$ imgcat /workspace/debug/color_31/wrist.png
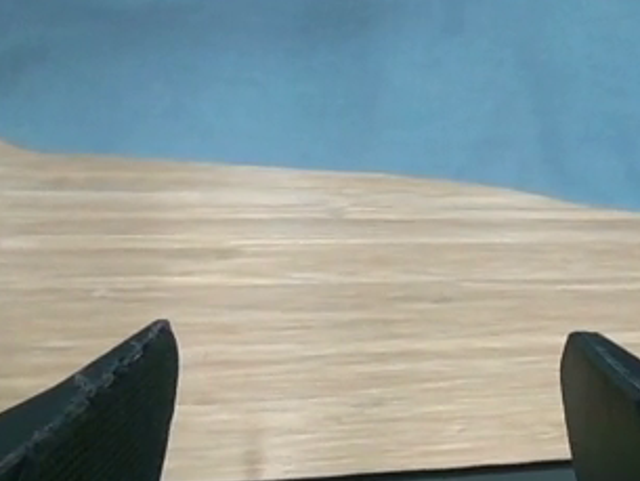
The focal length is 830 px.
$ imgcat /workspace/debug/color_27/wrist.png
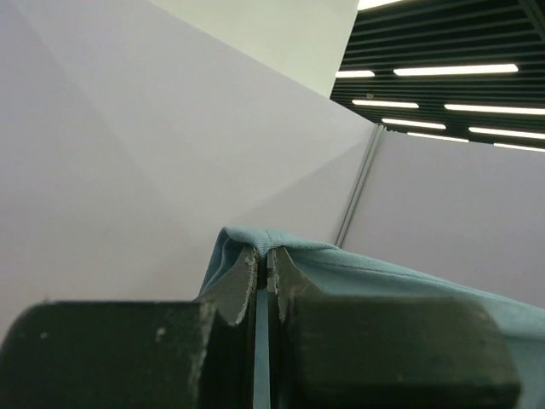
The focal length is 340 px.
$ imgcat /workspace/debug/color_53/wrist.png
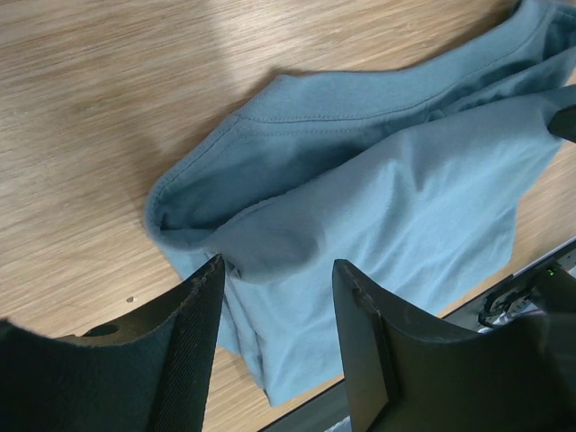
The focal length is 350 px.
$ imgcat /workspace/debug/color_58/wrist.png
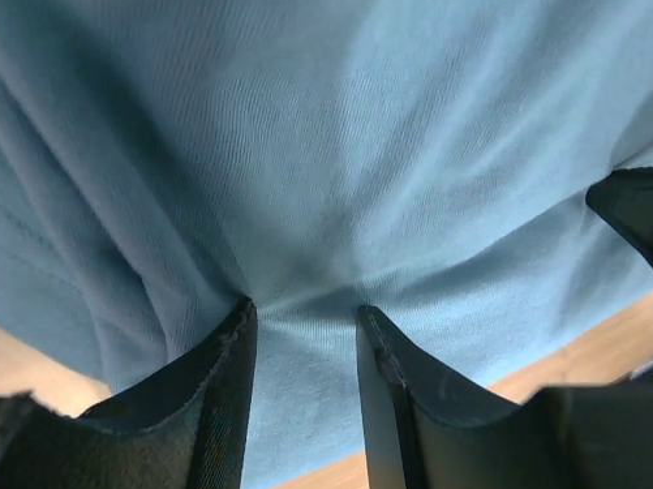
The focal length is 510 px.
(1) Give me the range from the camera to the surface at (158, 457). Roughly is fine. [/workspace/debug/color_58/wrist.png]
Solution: In camera coordinates, the surface at (158, 457) has a depth of 5 cm.
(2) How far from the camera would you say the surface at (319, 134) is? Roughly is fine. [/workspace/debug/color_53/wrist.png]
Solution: The distance from the camera to the surface at (319, 134) is 17 cm.
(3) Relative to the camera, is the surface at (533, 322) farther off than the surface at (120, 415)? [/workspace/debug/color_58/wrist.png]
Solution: Yes
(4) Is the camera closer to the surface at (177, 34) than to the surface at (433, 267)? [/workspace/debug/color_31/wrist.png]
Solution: Yes
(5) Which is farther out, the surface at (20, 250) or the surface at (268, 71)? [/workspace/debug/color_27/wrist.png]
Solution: Checking the surface at (20, 250) against the surface at (268, 71), the farther from the camera turns out to be the surface at (268, 71).
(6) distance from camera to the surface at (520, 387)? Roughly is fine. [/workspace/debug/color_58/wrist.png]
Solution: Relative to the camera, the surface at (520, 387) sits at a depth of 32 cm.
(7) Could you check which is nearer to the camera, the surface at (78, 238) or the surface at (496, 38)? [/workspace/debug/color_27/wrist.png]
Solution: For the surface at (78, 238) versus the surface at (496, 38), closer to the camera is the surface at (78, 238).
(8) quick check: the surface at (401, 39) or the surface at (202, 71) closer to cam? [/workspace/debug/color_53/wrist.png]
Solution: When the surface at (401, 39) and the surface at (202, 71) are compared by distance to the camera, the closer is the surface at (202, 71).
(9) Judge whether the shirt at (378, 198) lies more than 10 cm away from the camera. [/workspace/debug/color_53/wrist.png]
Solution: Yes
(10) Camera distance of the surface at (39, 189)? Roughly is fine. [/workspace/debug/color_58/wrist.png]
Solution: Looking through the camera, the surface at (39, 189) is about 10 cm away.
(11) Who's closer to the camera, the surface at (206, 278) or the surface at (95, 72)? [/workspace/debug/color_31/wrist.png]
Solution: Comparing the surface at (206, 278) with the surface at (95, 72), the nearer to the camera is the surface at (95, 72).
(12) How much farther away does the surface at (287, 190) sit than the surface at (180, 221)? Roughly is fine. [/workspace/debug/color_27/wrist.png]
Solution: The distance from the camera to the surface at (287, 190) exceeds that to the surface at (180, 221) by 18 cm.
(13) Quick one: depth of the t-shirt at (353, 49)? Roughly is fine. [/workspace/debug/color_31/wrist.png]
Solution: The t-shirt at (353, 49) appears at a camera distance of 26 cm.
